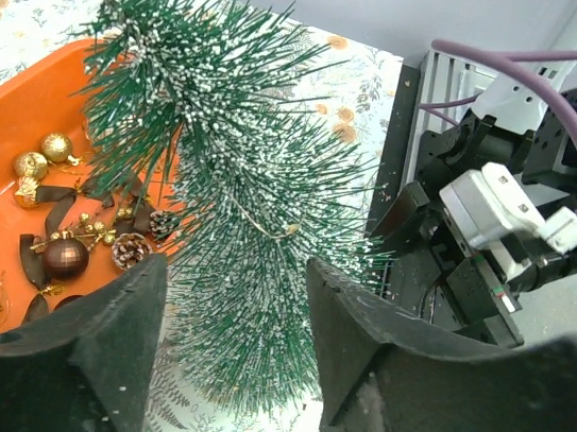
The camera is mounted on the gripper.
In the image, the sideways direction away from the dark red bauble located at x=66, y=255 for the gripper is right.
From the camera's view, the hand is located, with respect to the pine cone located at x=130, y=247, on the right.
